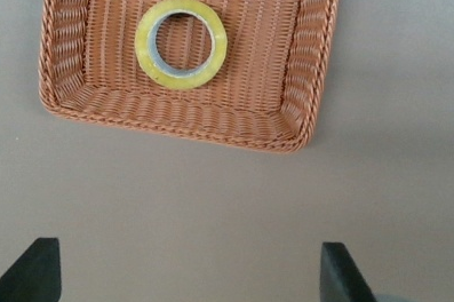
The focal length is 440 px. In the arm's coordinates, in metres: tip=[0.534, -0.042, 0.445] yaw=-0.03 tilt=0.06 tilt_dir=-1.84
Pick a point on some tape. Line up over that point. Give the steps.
Tape: at (176, 79)
Where the gripper would land: (217, 95)
Error right in the picture ≈ -0.050 m
Error up in the picture ≈ 0.028 m
Picture right, in the arm's axes = (cos(yaw), sin(yaw)) = (cos(-0.03), sin(-0.03)) = (1.000, -0.030)
Picture up, in the arm's axes = (-sin(yaw), cos(yaw)) = (0.030, 1.000)
Move = error right × picture right + error up × picture up = -0.050 × (1.000, -0.030) + 0.028 × (0.030, 1.000) = (-0.049, 0.030) m
New position = tip + move = (0.534, -0.042) + (-0.049, 0.030) = (0.485, -0.012) m
Distance to move = √((-0.049)² + 0.030²) = 0.057 m
Already lined up (within 0.02 m)? 0.057 ≥ 0.02, so no
